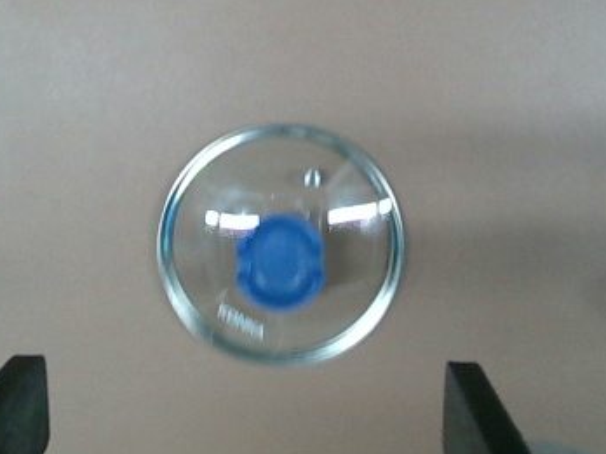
How far is the lid from where the fingertips are?
A: 27 centimeters
B: 18 centimeters
Answer: A
